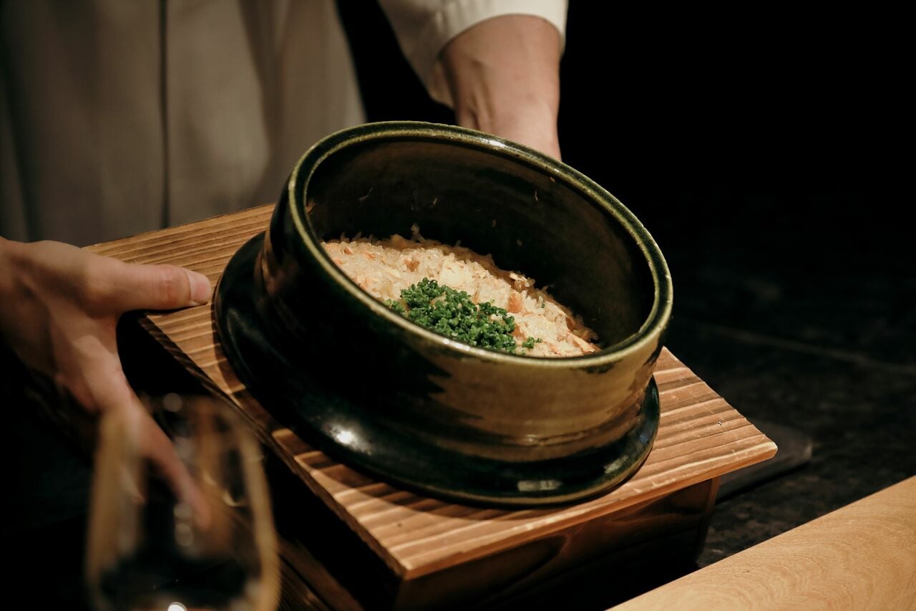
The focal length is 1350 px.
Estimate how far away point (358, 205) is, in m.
0.717
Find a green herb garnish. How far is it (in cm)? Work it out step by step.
Pixel: (458, 316)
Opposite edges: (386, 300), (539, 342)
Apparent span = sqrt((539 - 386)^2 + (342 - 300)^2) = 159 px
Actual span ≈ 7.9 cm
Distance = focal length * actual span / apparent span = 1350 * 7.9 / 159 = 67.1 cm
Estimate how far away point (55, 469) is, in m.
0.876
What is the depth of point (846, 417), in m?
0.969
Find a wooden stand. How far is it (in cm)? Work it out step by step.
Pixel: (451, 531)
Opposite edges: (94, 251), (699, 545)
Apparent span = sqrt((699 - 94)^2 + (545 - 251)^2) = 673 px
Actual span ≈ 31.8 cm
Distance = focal length * actual span / apparent span = 1350 * 31.8 / 673 = 63.8 cm
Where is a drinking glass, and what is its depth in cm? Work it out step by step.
Pixel: (179, 512)
Opposite edges: (159, 398), (198, 607)
Apparent span = sqrt((198 - 159)^2 + (607 - 398)^2) = 213 px
Actual span ≈ 10.0 cm
Distance = focal length * actual span / apparent span = 1350 * 10.0 / 213 = 63.4 cm
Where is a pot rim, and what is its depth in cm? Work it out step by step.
Pixel: (512, 154)
Opposite edges: (298, 162), (671, 306)
Apparent span = sqrt((671 - 298)^2 + (306 - 162)^2) = 400 px
Actual span ≈ 19.9 cm
Distance = focal length * actual span / apparent span = 1350 * 19.9 / 400 = 67.2 cm
